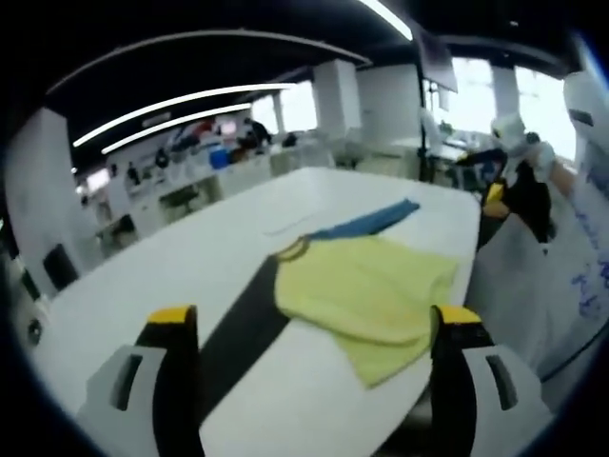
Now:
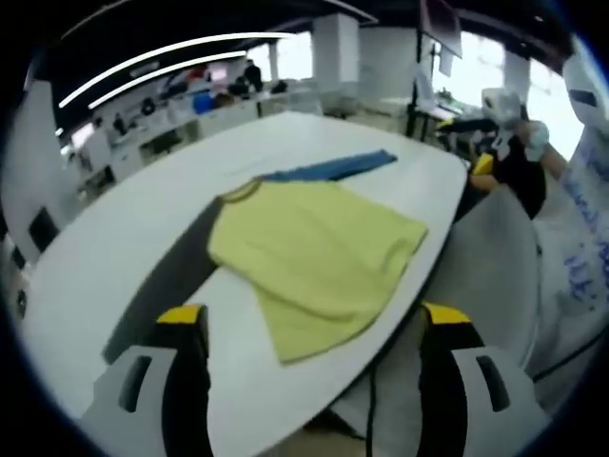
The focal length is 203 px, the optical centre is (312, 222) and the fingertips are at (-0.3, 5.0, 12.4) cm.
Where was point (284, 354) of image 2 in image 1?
[367, 379]
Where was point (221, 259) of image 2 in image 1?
[292, 312]
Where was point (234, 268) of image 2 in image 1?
[306, 318]
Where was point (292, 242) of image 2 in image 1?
[353, 291]
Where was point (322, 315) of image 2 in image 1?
[391, 343]
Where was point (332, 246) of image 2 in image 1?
[386, 289]
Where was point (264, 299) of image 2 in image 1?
[340, 340]
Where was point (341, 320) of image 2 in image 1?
[408, 344]
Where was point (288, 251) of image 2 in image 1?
[352, 299]
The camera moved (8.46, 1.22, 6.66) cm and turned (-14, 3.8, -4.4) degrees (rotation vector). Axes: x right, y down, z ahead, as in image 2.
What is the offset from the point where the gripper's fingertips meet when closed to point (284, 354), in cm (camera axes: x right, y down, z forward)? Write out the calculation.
Match in image 1: (367, 379)
Lens distortion: too large to triangulate
Estimated depth: about 21.2 cm
Right of the camera: about -3.5 cm
Down from the camera: about 16.3 cm
From the fingertips = (right, down, depth) - fingertips = (-3.5, 16.3, 21.2) - (-0.3, 5.0, 12.4) = (-3.2, 11.3, 8.8) cm
Would the fingertips close on that exact spot? no
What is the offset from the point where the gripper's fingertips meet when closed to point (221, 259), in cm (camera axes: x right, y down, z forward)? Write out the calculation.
Match in image 1: (292, 312)
Lens distortion: too large to triangulate
Estimated depth: about 32.4 cm
Right of the camera: about -15.9 cm
Down from the camera: about 6.4 cm
From the fingertips = (right, down, depth) - fingertips = (-15.9, 6.4, 32.4) - (-0.3, 5.0, 12.4) = (-15.6, 1.4, 20.0) cm
Would the fingertips close on that exact spot? no
